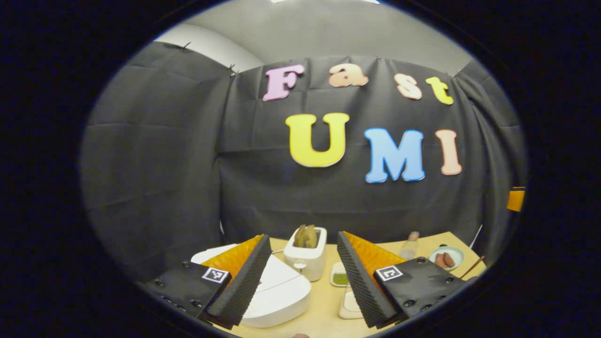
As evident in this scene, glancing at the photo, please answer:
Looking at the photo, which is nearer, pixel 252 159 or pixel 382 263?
pixel 382 263

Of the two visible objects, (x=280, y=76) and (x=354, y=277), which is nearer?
(x=354, y=277)

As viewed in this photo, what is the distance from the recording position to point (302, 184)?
900mm

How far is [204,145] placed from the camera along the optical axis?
2.797 ft

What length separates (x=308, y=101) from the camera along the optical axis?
89.5 centimetres

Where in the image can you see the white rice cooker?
(276,291)

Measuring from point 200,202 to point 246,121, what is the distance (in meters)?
0.722

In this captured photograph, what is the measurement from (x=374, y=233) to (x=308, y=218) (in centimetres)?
44.5

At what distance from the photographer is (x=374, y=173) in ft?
2.616

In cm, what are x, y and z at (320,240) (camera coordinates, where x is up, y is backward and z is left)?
(-30.8, -53.0, -8.0)

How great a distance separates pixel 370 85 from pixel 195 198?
1.419 meters

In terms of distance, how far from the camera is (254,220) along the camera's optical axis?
3.259 ft

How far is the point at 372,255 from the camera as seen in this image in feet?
0.295

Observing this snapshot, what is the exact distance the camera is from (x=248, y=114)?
1.003 metres

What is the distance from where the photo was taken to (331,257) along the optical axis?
23.54 inches

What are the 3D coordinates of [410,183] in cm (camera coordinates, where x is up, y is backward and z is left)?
(-8.3, -73.2, -66.9)

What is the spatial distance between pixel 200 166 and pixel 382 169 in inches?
44.58

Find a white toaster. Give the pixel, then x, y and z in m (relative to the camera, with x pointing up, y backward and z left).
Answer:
[307, 254], at (-0.324, -0.443, -0.025)

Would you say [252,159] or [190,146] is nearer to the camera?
[190,146]
